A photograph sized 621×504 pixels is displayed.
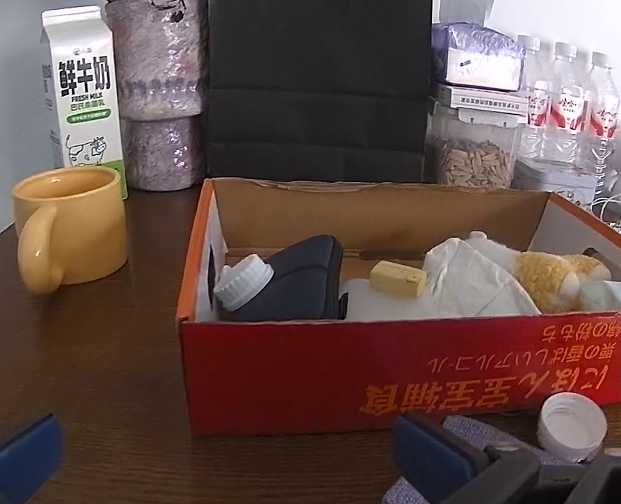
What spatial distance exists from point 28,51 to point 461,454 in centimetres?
77.7

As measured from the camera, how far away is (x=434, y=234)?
1.543ft

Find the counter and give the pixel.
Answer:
(106, 402)

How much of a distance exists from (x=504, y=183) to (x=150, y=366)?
0.493 meters

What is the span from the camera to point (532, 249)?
1.595ft

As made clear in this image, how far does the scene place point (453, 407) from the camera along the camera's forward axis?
262 mm

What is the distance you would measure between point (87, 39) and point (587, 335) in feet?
1.768

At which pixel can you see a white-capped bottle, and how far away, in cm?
[242,281], 32.5 cm

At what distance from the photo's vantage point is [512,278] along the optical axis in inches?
13.21

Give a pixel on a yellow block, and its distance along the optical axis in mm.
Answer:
(398, 279), 313 mm

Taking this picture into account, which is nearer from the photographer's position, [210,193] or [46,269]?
[46,269]

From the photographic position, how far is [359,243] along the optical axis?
1.526 feet

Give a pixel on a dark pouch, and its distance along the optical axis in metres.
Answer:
(287, 281), 0.319 metres

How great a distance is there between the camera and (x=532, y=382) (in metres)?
0.262

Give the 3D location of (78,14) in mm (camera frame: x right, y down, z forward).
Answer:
(-252, -276, 504)

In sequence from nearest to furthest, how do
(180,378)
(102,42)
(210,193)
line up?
(180,378) < (210,193) < (102,42)

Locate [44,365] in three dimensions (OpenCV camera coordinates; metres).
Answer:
(-0.168, 0.071, 0.294)

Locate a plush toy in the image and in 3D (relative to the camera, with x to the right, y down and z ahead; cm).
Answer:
(555, 274), at (16.6, 1.2, 32.4)

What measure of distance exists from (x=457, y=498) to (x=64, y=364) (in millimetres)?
287

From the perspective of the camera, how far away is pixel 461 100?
54.2 cm

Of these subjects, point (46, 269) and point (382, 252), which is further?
point (382, 252)

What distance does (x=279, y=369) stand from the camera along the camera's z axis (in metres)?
0.236
